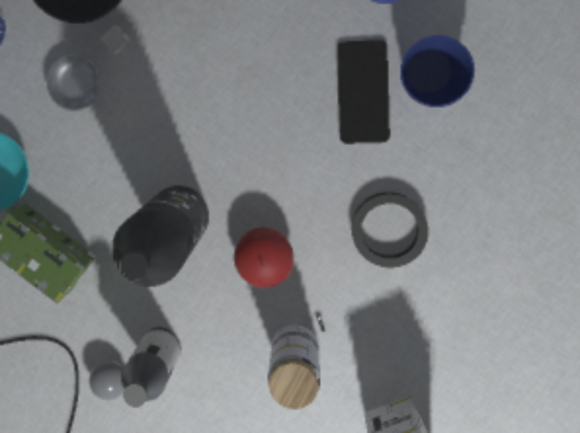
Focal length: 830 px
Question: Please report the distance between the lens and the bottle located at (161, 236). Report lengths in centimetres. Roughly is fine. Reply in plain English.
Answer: Roughly 93 centimetres from the viewpoint.

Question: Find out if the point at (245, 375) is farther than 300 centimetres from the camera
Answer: no

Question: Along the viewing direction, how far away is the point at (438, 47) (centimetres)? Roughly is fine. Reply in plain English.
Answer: I'd estimate 112 centimetres.

